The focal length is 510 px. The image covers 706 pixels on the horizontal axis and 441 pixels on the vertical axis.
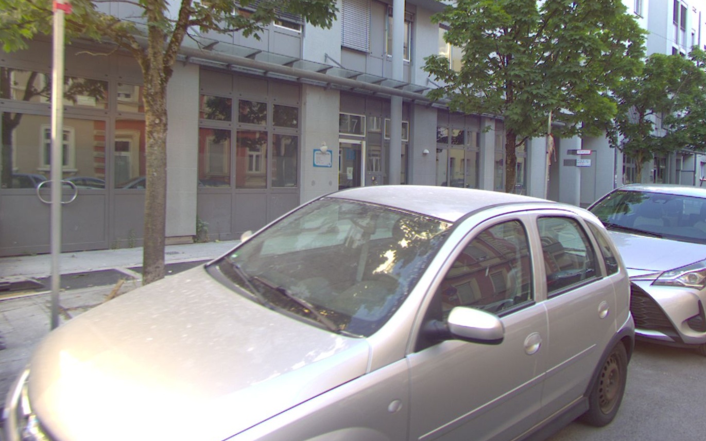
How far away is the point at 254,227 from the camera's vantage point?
130 inches

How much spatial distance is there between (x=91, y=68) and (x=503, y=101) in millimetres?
7927

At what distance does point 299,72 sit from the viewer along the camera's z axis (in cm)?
1016

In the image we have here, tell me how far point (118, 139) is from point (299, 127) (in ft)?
40.1

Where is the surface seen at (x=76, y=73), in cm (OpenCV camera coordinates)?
(-472, -241, 839)

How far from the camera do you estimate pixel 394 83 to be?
12957mm

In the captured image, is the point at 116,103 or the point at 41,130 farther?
the point at 41,130

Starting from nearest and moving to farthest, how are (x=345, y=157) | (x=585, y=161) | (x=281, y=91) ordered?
(x=281, y=91), (x=345, y=157), (x=585, y=161)

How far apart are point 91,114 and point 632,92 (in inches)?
618

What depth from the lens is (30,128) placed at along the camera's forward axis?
21.2 metres

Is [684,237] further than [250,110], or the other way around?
[250,110]

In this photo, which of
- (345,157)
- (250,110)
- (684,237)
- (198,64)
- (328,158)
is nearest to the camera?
(684,237)

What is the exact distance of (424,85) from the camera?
14.8m

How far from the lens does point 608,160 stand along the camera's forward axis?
2670cm

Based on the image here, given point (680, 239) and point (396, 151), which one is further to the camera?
point (396, 151)

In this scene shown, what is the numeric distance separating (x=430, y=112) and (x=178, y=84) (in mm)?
7844

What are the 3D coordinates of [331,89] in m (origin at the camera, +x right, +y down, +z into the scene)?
(-0.52, -3.08, 12.28)

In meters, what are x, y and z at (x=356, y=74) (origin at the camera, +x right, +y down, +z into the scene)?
(0.06, -3.15, 11.33)

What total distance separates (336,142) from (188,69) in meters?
4.13

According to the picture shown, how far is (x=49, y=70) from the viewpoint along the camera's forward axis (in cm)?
810

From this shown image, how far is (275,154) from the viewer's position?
1152 cm

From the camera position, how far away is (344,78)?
36.2 ft

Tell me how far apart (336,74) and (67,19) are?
8.47 metres
